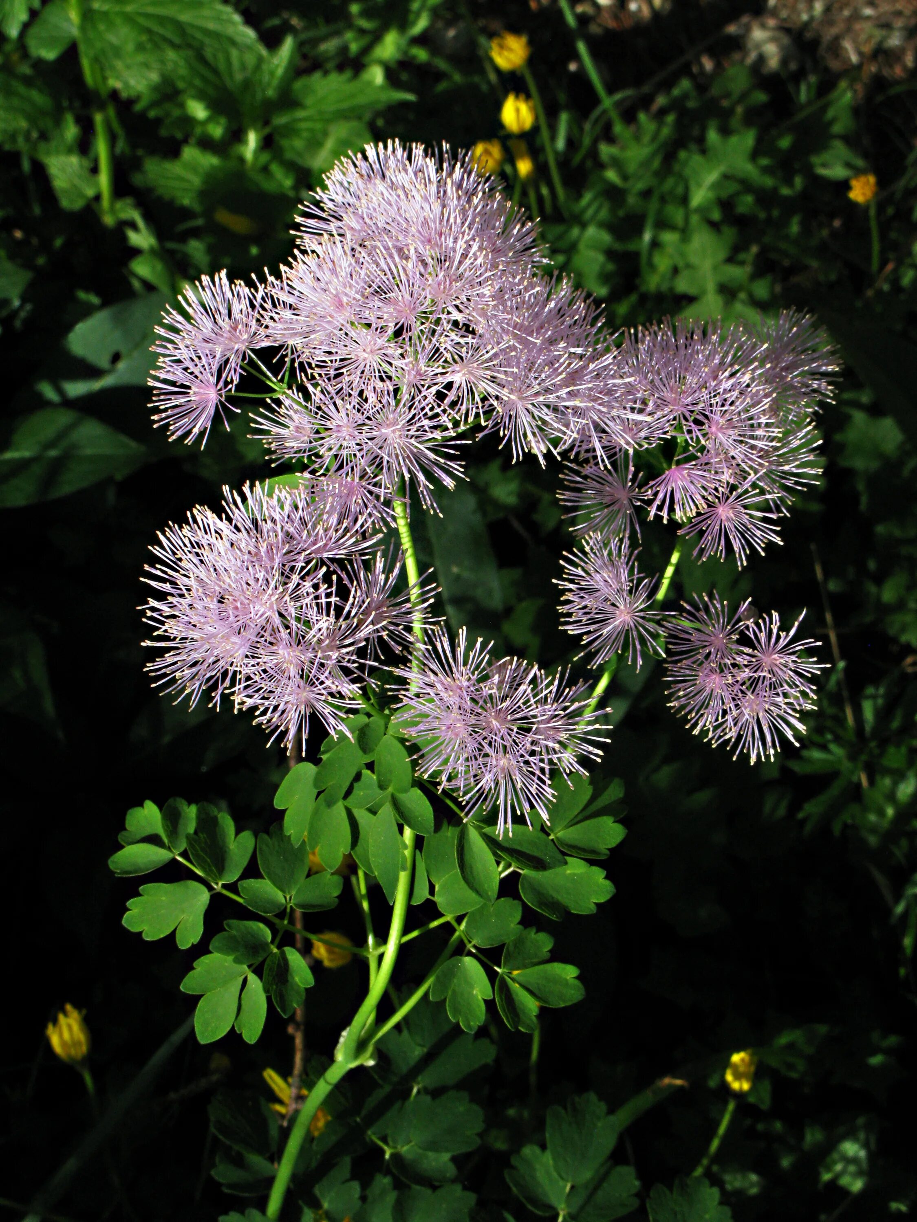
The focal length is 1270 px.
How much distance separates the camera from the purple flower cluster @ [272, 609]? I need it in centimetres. Its depth is about 30.1 centimetres.
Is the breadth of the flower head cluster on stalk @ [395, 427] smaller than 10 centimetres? no
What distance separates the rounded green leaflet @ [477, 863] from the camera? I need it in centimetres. 29.9 centimetres from the camera.
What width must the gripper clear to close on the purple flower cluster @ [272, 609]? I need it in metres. About 0.064 metres.
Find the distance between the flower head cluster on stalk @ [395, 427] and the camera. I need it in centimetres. Maybe 29.8 centimetres.
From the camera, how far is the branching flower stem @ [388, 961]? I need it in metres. The depth is 0.321 metres.
